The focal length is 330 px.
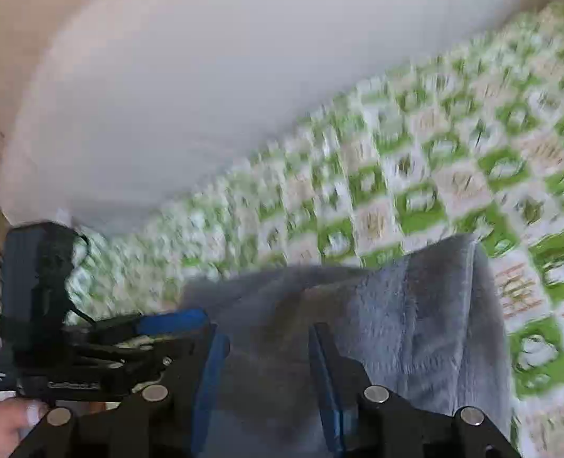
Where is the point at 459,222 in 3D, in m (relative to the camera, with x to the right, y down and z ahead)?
(0.139, -0.008, 0.226)

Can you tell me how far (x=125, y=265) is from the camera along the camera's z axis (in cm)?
54.5

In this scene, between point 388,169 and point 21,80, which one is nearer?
point 388,169

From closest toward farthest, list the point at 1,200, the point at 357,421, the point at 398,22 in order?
the point at 357,421, the point at 398,22, the point at 1,200

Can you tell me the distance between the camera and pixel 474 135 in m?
0.260

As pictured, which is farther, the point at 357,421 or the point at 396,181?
the point at 396,181

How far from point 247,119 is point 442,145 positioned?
0.318m

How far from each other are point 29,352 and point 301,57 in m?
0.466

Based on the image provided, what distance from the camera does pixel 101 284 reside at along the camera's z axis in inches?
22.70

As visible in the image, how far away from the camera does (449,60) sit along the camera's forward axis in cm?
33.9

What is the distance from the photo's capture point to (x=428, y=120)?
1.004 ft

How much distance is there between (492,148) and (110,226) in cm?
75.0

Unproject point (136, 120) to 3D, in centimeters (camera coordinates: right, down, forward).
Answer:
(-25.0, -19.4, 50.3)

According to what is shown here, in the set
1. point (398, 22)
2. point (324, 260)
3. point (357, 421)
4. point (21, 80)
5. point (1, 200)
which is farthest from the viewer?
point (1, 200)

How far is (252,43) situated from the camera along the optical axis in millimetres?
414

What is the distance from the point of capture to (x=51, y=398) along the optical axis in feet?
0.436

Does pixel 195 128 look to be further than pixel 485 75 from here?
Yes

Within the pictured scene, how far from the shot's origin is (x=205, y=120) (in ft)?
1.649

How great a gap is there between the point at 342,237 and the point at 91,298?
1.842 ft

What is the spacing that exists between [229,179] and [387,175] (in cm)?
26.3

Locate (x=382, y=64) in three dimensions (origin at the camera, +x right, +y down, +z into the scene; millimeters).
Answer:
(149, -242, 414)

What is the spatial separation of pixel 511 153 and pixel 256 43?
360 millimetres

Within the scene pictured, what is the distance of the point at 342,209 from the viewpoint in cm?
30.9
